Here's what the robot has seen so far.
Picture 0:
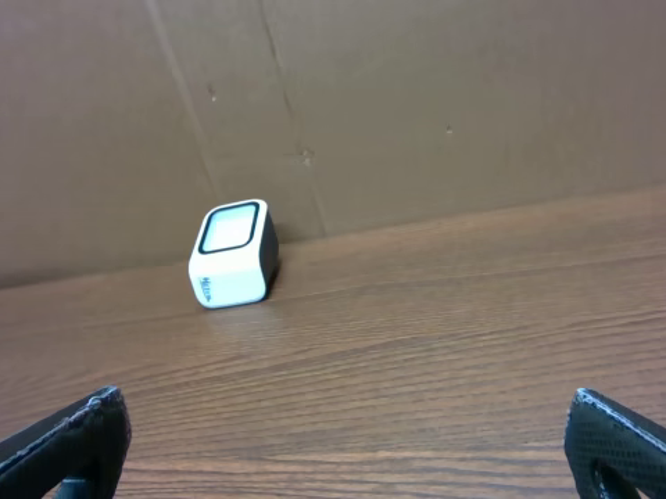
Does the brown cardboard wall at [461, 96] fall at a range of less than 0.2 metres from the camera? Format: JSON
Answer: {"answer": false}
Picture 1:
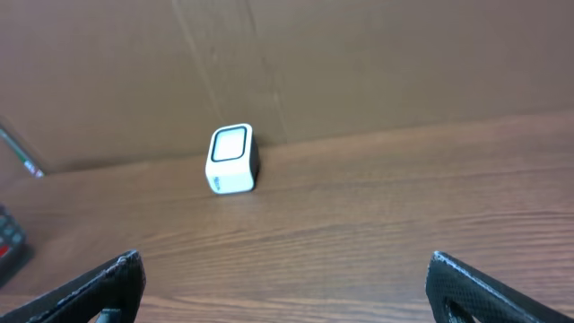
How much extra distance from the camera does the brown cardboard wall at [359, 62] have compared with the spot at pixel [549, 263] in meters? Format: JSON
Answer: {"answer_m": 0.227}
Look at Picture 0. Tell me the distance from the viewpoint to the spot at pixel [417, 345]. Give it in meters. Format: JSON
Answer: {"answer_m": 0.392}
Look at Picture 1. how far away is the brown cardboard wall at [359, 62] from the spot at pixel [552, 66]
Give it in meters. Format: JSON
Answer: {"answer_m": 0.324}
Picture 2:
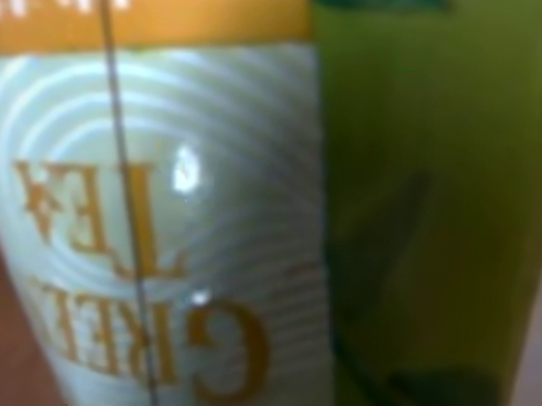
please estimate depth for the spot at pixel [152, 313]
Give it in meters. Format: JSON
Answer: {"answer_m": 0.058}
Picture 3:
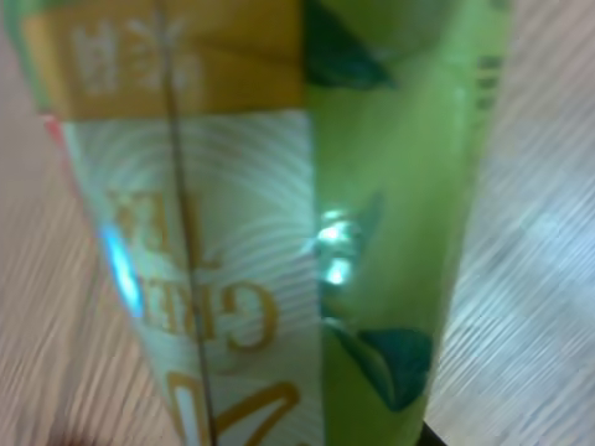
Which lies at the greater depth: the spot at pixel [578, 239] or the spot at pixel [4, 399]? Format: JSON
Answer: {"answer": "spot at pixel [4, 399]"}
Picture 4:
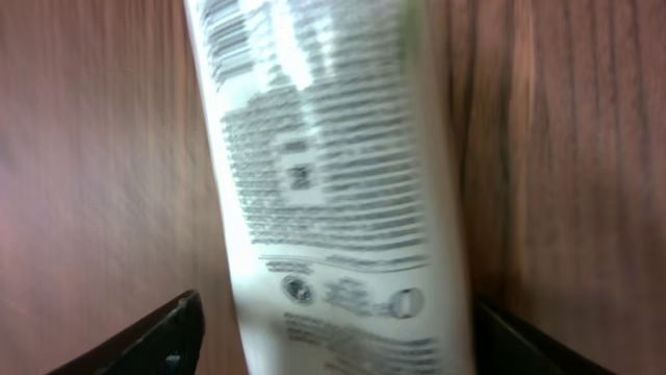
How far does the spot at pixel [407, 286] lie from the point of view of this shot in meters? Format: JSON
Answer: {"answer_m": 0.076}
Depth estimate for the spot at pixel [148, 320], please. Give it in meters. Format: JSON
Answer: {"answer_m": 0.073}
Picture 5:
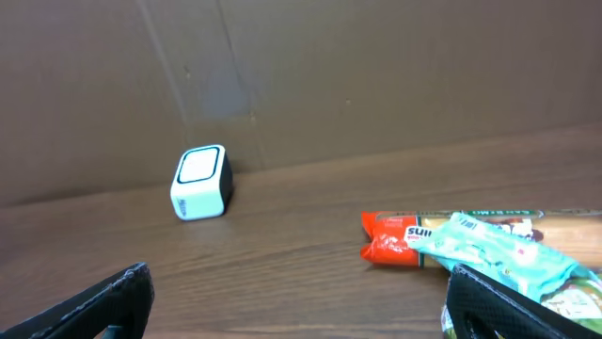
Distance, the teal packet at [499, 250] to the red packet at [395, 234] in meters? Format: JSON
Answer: {"answer_m": 0.102}
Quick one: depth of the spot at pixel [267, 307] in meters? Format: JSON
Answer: {"answer_m": 0.342}
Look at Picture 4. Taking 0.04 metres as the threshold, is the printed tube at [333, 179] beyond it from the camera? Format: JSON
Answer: {"answer": true}
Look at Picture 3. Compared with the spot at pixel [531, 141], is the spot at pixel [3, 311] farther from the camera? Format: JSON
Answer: {"answer": true}
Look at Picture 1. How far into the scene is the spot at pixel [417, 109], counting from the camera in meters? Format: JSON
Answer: {"answer_m": 0.579}
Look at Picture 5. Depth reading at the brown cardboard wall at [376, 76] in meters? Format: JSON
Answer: {"answer_m": 0.555}
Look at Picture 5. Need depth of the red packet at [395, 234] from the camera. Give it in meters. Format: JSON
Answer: {"answer_m": 0.351}
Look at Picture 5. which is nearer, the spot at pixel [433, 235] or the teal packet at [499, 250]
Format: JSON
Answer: {"answer": "teal packet at [499, 250]"}
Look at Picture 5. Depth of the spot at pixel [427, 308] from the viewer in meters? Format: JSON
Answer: {"answer_m": 0.299}
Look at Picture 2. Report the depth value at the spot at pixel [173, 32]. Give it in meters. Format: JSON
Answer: {"answer_m": 0.051}
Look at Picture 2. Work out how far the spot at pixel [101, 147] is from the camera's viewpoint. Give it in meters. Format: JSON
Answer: {"answer_m": 0.054}
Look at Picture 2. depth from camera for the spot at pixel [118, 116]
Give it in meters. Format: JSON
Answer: {"answer_m": 0.053}
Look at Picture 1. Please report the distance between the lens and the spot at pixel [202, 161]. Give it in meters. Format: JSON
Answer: {"answer_m": 0.706}
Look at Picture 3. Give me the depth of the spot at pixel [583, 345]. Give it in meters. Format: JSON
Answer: {"answer_m": 0.228}
